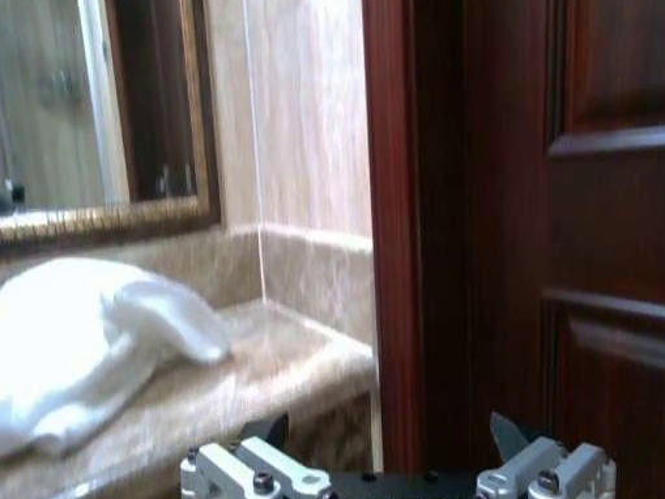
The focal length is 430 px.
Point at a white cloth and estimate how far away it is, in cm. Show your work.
Location: (75, 333)
Edges: (22, 274), (110, 418)
Size in pixels = sqrt((110 - 22)**2 + (418 - 274)**2) = 169 px
Real size ~ 21.2 cm
Depth = focal length * real size / size in pixels = 430 * 21.2 / 169 = 53.9 cm
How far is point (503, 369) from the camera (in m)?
0.591
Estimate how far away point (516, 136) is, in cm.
53.1
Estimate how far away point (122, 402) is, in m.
0.513
